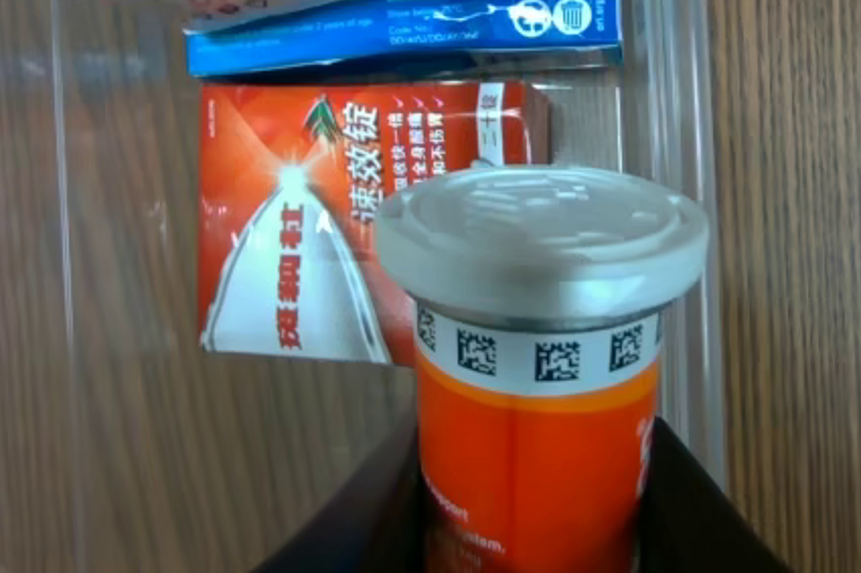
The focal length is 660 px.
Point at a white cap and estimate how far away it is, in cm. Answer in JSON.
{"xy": [533, 262], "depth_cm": 6.3}
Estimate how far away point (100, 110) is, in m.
0.209
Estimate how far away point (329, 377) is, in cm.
20.2
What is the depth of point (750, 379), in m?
0.183
